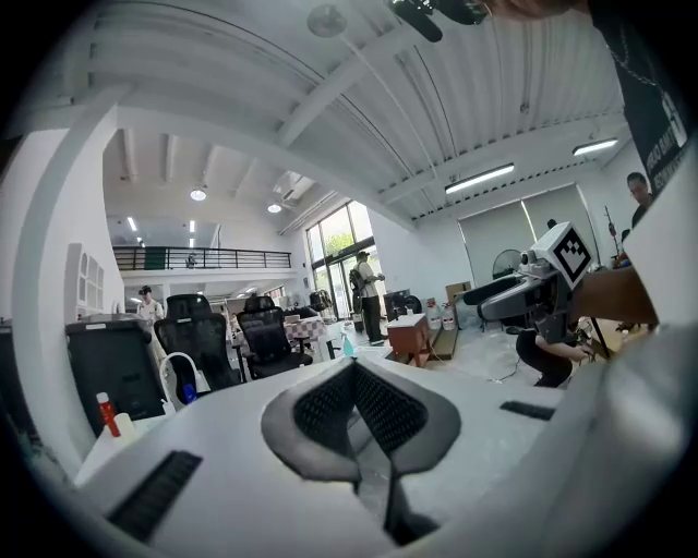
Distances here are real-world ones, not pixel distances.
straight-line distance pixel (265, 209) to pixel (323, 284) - 15.6 ft
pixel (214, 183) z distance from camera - 16.1 ft
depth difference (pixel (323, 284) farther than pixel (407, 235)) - 8.4 ft
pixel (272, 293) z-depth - 26.5 ft
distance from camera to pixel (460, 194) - 10.5 ft
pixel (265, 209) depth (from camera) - 24.0 ft
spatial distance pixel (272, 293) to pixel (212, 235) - 13.1 ft
